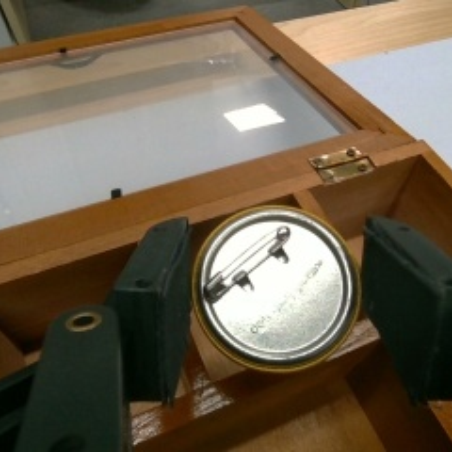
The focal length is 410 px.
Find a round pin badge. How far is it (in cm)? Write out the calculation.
Position in the image: (275, 289)
Opposite edges: (275, 208), (275, 371)
Size in pixels = 371 - 208 = 163 px
True size ~ 3.7 cm
Depth = focal length * true size / size in pixels = 410 * 3.7 / 163 = 9.3 cm
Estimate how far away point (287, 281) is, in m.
0.094
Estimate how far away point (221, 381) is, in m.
0.121
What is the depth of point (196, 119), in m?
0.234
